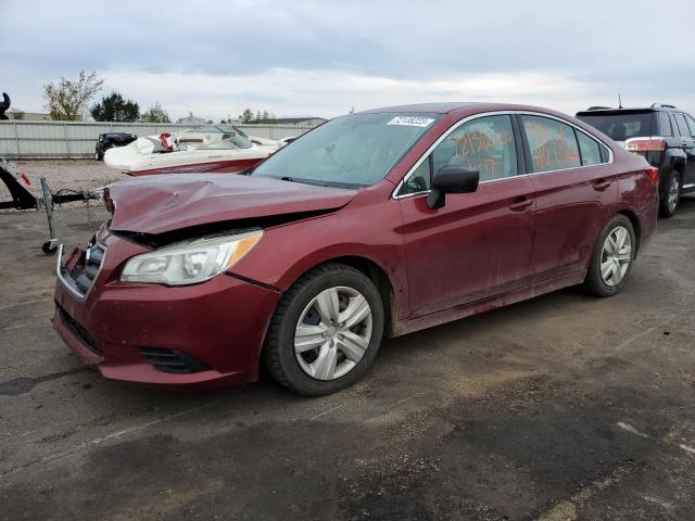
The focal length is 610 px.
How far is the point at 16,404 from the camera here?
10.6ft

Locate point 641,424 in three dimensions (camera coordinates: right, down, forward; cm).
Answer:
(144, 81, 300)

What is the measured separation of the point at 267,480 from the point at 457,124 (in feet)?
8.14

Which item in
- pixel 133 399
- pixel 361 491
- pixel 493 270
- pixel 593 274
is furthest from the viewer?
pixel 593 274

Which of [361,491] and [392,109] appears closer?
[361,491]

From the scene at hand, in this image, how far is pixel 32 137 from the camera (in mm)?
26938

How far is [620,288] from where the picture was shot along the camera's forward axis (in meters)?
5.29

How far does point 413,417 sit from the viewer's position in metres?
3.09

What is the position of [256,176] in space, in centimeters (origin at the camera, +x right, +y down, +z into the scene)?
(-61, -57, 413)

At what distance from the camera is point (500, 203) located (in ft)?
13.0

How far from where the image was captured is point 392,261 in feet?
11.2

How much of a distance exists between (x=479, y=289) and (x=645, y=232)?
2.28 meters

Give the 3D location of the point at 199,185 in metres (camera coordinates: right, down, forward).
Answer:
(-0.82, -0.42, 3.37)

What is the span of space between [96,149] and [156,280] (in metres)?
25.1

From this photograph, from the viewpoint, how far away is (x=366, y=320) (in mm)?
3375

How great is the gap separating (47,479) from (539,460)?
210 centimetres

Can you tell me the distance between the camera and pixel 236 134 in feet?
33.9

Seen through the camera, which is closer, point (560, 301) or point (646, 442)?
point (646, 442)

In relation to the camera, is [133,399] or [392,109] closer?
[133,399]

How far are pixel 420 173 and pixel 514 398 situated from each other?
4.57 ft

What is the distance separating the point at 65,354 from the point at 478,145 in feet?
9.86

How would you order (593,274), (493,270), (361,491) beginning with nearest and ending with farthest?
(361,491), (493,270), (593,274)

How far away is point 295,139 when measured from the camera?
4.78 meters
